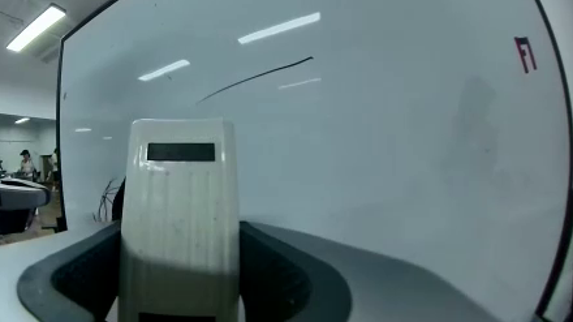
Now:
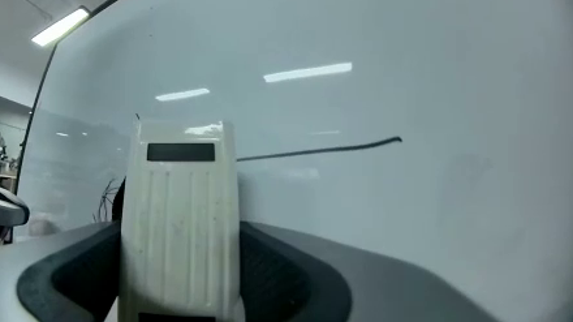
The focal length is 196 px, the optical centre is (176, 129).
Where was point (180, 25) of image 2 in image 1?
[189, 16]
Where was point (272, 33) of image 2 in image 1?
[248, 16]
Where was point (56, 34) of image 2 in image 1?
[30, 37]
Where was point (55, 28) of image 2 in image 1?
[28, 31]
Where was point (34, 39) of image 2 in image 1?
[9, 47]
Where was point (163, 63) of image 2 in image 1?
[184, 42]
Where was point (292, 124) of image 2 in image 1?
[266, 62]
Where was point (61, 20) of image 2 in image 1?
[33, 22]
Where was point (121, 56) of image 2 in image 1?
[148, 42]
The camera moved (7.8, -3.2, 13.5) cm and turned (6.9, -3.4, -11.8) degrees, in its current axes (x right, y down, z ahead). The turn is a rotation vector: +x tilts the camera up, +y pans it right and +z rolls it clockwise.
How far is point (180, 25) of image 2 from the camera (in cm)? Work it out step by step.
In image 1: (189, 16)
Lens distortion: too large to triangulate
Estimated depth ≈ 22.1 cm
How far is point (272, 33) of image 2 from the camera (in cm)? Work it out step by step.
In image 1: (248, 16)
Lens distortion: too large to triangulate
Estimated depth ≈ 15.4 cm
